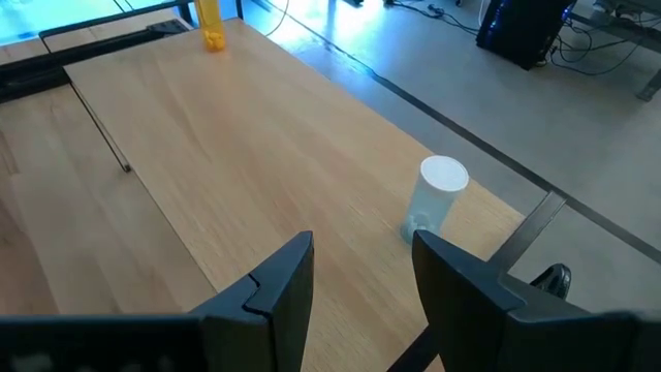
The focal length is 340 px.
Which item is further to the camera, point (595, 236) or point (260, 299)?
point (595, 236)

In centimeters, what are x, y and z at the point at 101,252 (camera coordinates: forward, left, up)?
(35.5, 25.3, -7.0)

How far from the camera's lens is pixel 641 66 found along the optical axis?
247.8cm

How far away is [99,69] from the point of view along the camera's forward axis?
321 mm

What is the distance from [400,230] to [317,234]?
56mm

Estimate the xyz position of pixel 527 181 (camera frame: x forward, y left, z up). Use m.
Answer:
(1.663, -0.948, 0.028)

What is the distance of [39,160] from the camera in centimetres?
43.0

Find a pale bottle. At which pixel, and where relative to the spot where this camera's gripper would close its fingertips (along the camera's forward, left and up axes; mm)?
(439, 196), offset (70, -44, 13)

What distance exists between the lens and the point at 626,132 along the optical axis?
1971 mm

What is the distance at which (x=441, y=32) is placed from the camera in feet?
8.614

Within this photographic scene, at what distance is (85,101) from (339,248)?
0.867 ft

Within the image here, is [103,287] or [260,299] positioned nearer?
[260,299]

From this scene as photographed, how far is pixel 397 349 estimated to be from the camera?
0.583ft

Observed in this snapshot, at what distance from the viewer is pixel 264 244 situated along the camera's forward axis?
21.3 centimetres

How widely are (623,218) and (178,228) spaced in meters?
1.977

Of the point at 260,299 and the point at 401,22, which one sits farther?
the point at 401,22

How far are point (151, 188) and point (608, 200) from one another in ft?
6.613

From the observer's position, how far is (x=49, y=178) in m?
0.413
